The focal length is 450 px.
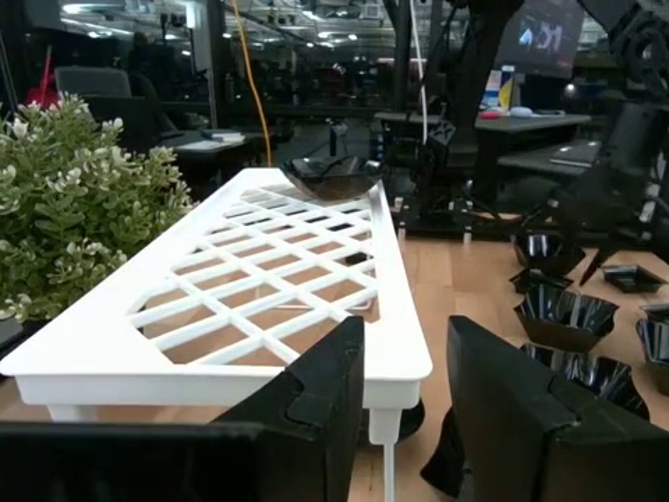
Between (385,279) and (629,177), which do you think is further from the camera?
(629,177)

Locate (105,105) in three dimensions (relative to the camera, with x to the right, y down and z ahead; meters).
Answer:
(-0.878, -0.559, 1.795)

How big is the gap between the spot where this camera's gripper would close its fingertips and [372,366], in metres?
0.039

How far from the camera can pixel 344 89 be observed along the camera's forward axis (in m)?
3.191

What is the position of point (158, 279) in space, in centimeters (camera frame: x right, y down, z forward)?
(-8.4, 1.4, 22.1)

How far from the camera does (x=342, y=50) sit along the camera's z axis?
3.157 meters

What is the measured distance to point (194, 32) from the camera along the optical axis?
3.169 meters

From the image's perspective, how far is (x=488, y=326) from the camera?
47.0cm

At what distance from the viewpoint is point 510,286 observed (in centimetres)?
56.8

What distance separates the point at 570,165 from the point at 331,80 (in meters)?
2.426

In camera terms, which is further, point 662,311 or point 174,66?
point 174,66

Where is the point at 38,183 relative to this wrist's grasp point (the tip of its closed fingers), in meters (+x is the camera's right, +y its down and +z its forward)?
(-0.192, -0.060, 0.169)

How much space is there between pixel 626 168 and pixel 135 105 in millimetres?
1751

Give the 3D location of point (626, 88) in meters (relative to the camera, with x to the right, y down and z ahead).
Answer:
(0.301, -0.168, 0.443)

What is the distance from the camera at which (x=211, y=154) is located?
6.195 feet

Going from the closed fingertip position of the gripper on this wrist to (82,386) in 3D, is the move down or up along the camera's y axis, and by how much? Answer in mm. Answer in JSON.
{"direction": "down", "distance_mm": 23}

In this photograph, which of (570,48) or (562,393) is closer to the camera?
(562,393)

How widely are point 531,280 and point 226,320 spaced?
43.0 centimetres

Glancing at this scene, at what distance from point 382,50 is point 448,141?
2772 mm

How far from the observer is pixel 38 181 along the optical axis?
27.8cm

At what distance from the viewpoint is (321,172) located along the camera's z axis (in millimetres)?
372

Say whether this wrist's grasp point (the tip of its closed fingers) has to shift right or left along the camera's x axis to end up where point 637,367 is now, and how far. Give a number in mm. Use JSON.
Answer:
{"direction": "right", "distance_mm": 261}

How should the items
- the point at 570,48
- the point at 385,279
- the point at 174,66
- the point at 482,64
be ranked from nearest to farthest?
the point at 385,279, the point at 482,64, the point at 570,48, the point at 174,66

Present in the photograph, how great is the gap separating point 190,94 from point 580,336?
10.883ft

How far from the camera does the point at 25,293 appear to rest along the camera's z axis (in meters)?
0.283

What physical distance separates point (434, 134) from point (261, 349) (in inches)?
23.56

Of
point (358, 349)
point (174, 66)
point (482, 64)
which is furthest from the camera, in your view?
point (174, 66)
